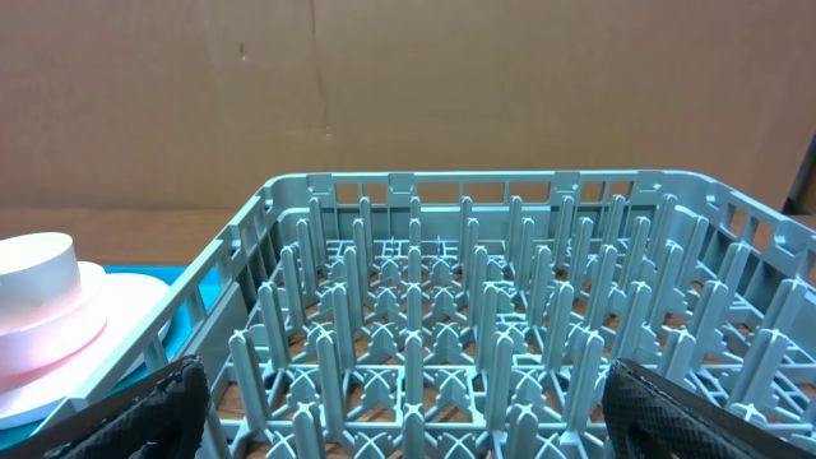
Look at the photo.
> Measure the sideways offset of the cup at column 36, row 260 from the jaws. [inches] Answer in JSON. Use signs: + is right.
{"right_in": -11.5}
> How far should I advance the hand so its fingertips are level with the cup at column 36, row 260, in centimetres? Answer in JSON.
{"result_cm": 21.0}
